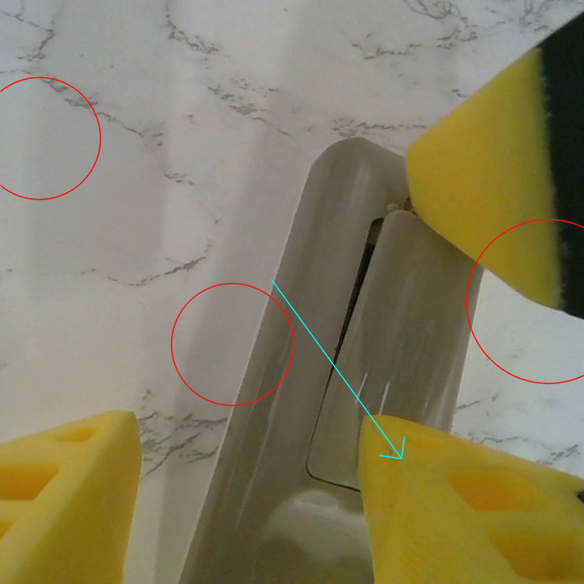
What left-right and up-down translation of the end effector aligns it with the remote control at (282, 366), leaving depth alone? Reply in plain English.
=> About 0.3 inches to the right and 0.5 inches up.
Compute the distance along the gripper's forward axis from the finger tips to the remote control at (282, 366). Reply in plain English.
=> 0.3 inches.
